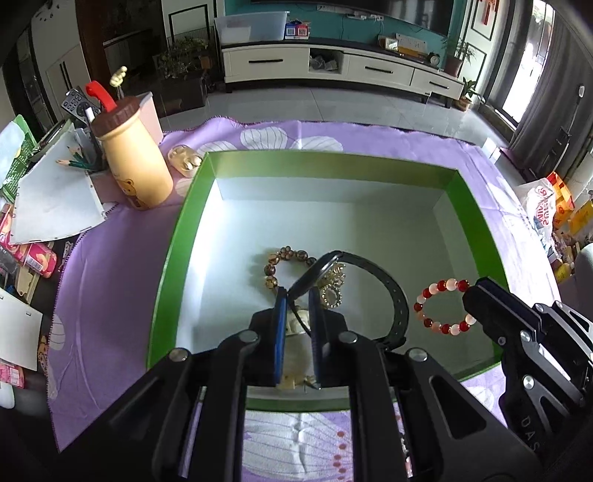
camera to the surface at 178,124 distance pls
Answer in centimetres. 118 centimetres
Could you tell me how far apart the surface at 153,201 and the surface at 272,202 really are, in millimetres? 156 millimetres
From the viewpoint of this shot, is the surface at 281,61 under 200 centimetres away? yes
